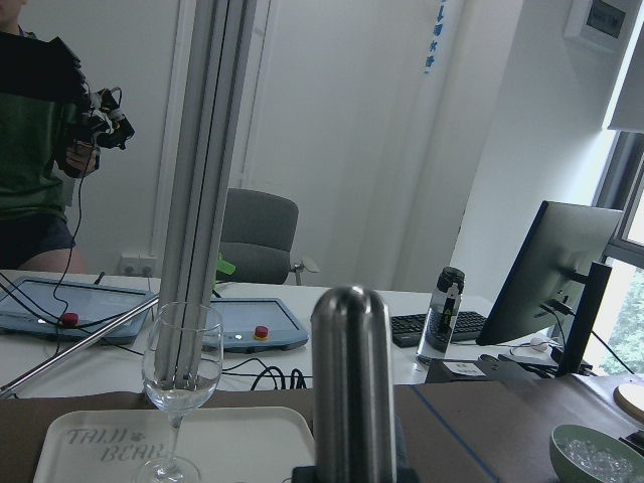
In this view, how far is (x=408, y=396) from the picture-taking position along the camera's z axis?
0.78 meters

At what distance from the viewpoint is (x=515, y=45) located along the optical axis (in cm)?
235.2

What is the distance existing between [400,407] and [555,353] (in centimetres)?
78.4

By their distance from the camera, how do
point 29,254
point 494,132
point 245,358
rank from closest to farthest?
point 245,358, point 29,254, point 494,132

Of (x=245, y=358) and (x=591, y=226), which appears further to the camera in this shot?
(x=591, y=226)

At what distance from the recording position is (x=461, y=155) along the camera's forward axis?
256.3 cm

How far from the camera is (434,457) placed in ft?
2.11

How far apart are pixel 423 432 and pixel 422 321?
73.1 cm

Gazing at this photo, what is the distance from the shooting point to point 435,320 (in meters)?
1.15

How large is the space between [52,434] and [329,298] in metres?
0.54

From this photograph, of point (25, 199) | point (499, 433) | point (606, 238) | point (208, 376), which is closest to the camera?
point (208, 376)

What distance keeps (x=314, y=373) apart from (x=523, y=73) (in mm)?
2682

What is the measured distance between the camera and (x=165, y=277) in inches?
23.22

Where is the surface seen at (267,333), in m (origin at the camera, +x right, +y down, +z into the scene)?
(-0.125, 0.202, 1.056)

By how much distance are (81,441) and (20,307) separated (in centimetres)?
56.7

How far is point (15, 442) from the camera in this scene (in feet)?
1.68

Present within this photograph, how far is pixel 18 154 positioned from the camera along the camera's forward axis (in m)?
1.42

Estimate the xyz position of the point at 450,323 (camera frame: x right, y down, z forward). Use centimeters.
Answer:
(31.1, 19.3, 113.9)

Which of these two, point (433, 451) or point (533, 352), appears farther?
point (533, 352)

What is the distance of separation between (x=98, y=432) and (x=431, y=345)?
80.8 cm

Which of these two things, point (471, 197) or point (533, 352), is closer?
point (533, 352)

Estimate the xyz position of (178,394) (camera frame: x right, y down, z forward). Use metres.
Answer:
(-0.138, 0.144, 0.448)

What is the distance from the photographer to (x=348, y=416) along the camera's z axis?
115mm
